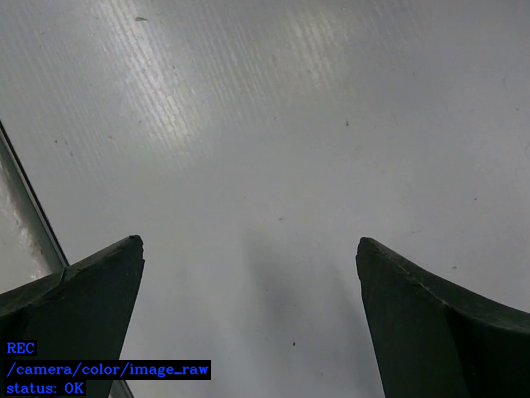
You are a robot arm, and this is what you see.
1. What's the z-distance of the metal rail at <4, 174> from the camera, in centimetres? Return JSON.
{"result_cm": 24.5}
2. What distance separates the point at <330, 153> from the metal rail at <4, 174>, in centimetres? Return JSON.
{"result_cm": 20.5}
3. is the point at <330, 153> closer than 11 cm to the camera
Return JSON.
{"result": false}
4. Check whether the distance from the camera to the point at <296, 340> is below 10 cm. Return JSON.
{"result": false}
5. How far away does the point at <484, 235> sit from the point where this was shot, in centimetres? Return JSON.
{"result_cm": 22.9}
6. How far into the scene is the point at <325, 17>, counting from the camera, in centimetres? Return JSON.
{"result_cm": 22.4}
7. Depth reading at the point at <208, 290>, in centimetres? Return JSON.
{"result_cm": 24.5}
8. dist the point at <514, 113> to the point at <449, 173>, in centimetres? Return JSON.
{"result_cm": 4.9}
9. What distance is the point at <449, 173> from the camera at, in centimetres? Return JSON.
{"result_cm": 22.8}
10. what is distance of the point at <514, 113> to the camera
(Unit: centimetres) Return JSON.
{"result_cm": 22.2}
